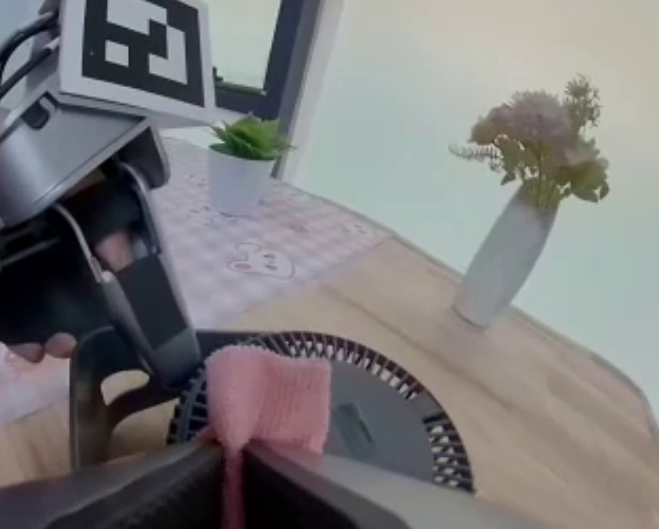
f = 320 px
Has the spot at pixel [232, 81] got more than 170 cm of space between it and the camera? True or false?
false

Can you tell me whether the spot at pixel [321, 403] or the spot at pixel [491, 43] is closer to the camera?
spot at pixel [321, 403]

Estimate depth: the pink cloth near [266, 395]. (in centimetres) Digits only.
10.7

Along the viewing direction, how far away is the spot at pixel [415, 369] in centimetres? Digits only.
32.3

